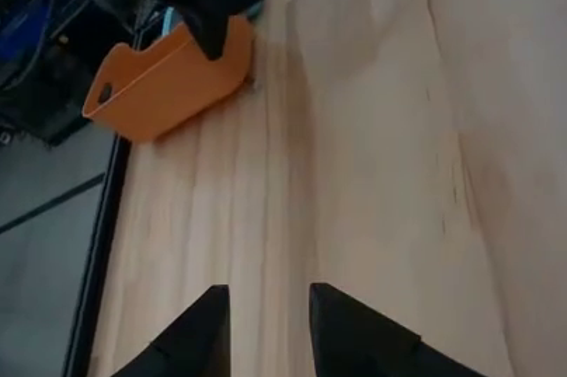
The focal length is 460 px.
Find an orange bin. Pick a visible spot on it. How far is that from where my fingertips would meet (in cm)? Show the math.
Where the fingertips would meet: pixel (264, 306), depth ≈ 11.0 cm
Orange bin: pixel (160, 83), depth ≈ 48.0 cm
Forward = object depth - fingertip depth = 48.0 - 11.0 = 37.0 cm
Right of the fingertips ≈ -7.5 cm
Down from the fingertips ≈ -17.1 cm
Straight-line distance = √(forward² + right² + down²) = √(37.0² + (-7.5)² + (-17.1)²) = 41.4 cm
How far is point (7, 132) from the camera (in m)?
3.616
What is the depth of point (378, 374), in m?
0.066
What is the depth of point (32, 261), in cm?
257.8
